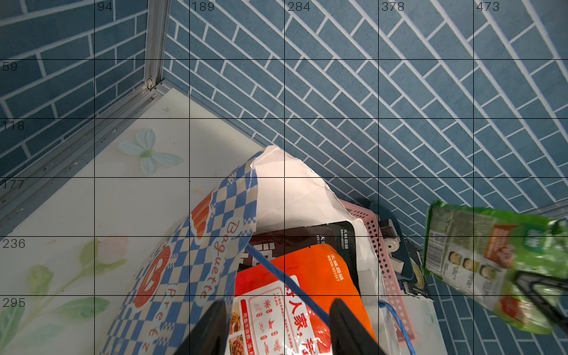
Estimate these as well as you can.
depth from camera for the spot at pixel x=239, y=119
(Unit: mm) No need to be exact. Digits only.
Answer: 625
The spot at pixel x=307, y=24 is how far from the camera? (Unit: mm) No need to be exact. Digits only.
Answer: 437
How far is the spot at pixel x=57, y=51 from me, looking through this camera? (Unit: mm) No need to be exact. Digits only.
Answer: 315
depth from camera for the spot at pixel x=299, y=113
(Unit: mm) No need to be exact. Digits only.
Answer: 578
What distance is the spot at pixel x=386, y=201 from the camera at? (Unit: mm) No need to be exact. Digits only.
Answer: 770
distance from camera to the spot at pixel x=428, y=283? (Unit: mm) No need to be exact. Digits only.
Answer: 870
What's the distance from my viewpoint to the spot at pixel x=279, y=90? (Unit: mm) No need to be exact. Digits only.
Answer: 548
